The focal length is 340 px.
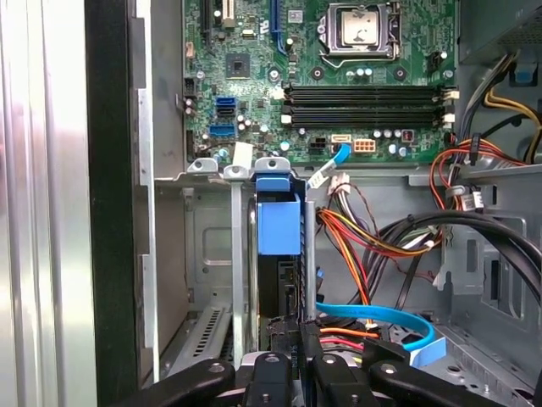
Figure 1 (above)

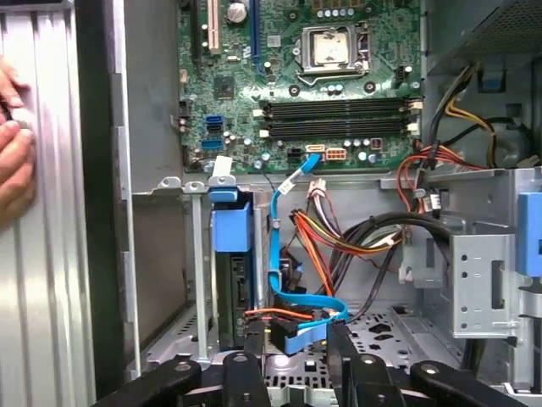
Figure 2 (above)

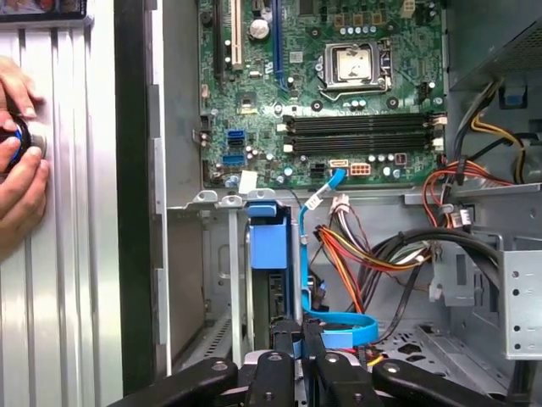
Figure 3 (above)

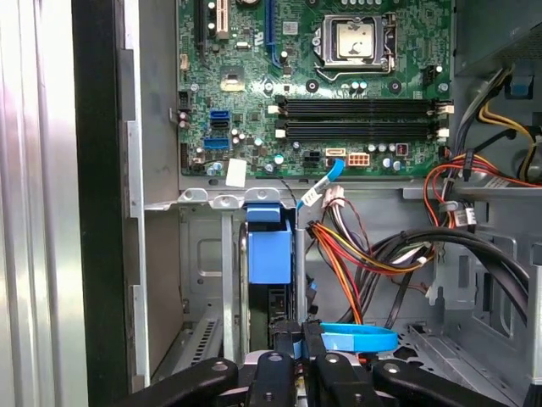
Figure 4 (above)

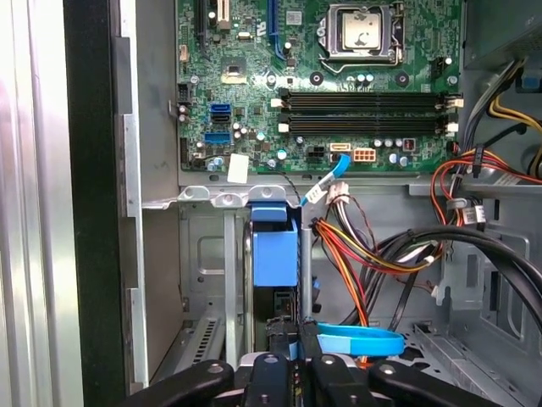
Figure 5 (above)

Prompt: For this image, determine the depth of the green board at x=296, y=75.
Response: It's about 11.7 in away.

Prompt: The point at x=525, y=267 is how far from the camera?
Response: I'd say 8.0 in.

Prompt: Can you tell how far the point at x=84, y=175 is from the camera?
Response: It's about 5.6 in away.

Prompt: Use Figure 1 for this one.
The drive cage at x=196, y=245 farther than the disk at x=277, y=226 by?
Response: Depth difference is 6.3 in.

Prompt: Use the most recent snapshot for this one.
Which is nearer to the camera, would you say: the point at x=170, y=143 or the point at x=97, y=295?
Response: The point at x=97, y=295, it seems.

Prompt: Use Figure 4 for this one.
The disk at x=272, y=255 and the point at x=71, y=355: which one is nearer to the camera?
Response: The disk at x=272, y=255, it seems.

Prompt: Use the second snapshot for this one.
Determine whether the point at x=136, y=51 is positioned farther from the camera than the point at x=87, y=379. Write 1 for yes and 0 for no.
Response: 0

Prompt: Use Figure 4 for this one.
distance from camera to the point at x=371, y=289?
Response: 10.8 in, roughly.

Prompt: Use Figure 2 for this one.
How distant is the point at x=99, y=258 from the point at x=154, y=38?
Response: It comes to 8.5 in.

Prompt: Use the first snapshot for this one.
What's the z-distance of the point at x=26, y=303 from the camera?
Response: I'd say 13.1 in.

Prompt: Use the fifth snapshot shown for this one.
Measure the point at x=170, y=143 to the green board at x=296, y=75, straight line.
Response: Close to 5.0 in.

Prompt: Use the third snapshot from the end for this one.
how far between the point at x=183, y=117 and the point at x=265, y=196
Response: It's about 6.1 in.

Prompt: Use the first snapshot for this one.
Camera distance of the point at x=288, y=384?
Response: The camera is 3.8 in from the point at x=288, y=384.

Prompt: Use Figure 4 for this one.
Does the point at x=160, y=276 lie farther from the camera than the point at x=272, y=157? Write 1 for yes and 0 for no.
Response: 0

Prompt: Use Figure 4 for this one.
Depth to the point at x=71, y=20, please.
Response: The point at x=71, y=20 sits about 5.8 in away.

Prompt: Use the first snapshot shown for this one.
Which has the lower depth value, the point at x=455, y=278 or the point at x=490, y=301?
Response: the point at x=455, y=278

